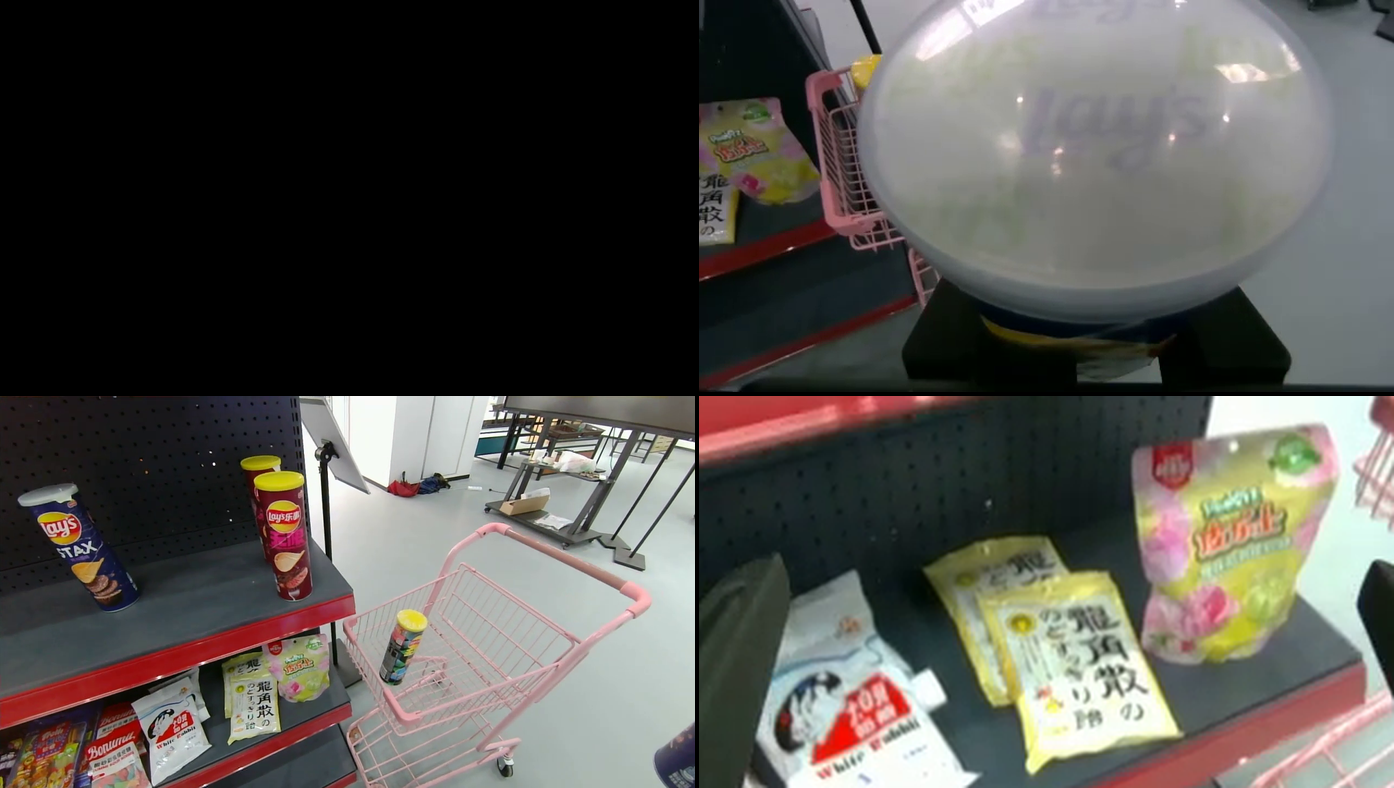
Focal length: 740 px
How far are the surface at (894, 402) and the white bag seen at (844, 742) from each other? Round it. Use a full sentence. -> As the crow flies, the surface at (894, 402) to the white bag seen at (844, 742) is 14 inches.
Depth of the white bag seen at (844, 742) from the viewer? Round it. Use a full sentence. -> In this image, the depth of the white bag seen at (844, 742) is roughly 22 inches.
The surface at (727, 510) is how far from the camera? Round it. Tell me briefly. -> The depth of the surface at (727, 510) is 24 inches.
Work out how far the surface at (1338, 530) is from the camera's viewpoint. Round it. Use a full sentence. -> The z-distance from the camera to the surface at (1338, 530) is 62 inches.
In terms of distance from the camera, does the surface at (1173, 781) exceed the surface at (894, 402)? -> Yes
